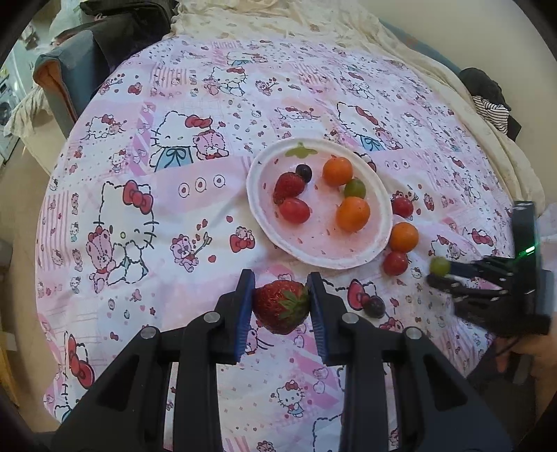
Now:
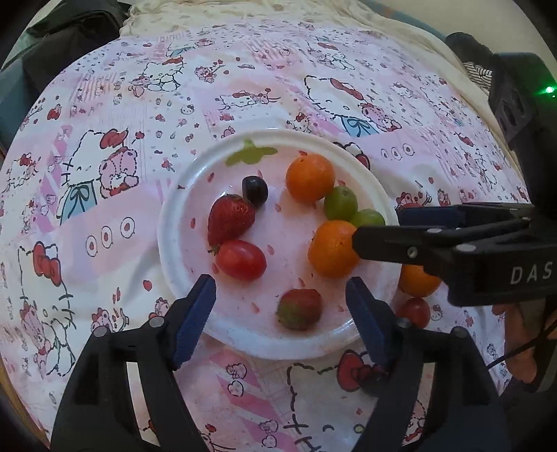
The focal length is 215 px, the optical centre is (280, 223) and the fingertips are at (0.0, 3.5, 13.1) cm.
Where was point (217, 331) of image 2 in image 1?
[281, 244]
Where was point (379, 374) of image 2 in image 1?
[375, 299]
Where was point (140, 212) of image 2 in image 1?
[229, 173]
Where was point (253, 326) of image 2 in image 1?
[300, 248]
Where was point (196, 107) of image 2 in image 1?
[262, 113]
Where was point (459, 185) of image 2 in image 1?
[441, 193]
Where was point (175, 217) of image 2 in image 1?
[256, 180]
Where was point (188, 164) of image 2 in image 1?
[262, 151]
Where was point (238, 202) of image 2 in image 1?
[297, 176]
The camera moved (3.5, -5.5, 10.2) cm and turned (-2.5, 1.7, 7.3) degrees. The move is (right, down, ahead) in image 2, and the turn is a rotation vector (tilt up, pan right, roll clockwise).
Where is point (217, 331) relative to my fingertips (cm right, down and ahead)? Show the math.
Match in image 1: (281, 244)
Lens distortion: too large to triangulate
Depth ≈ 11.5 cm
Right of the camera ≈ -3.8 cm
Down from the camera ≈ 6.6 cm
Offset = (right, down, depth) - fingertips = (-3.8, 6.6, 11.5) - (0.0, 3.5, 13.1) = (-3.8, 3.1, -1.6) cm
Between the fingers? no
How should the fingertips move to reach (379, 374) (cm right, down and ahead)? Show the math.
Match in image 1: (375, 299)
Lens distortion: too large to triangulate
Depth ≈ 12.5 cm
Right of the camera ≈ 7.8 cm
Down from the camera ≈ 11.9 cm
Offset = (right, down, depth) - fingertips = (7.8, 11.9, 12.5) - (0.0, 3.5, 13.1) = (7.8, 8.4, -0.6) cm
Between the fingers? no
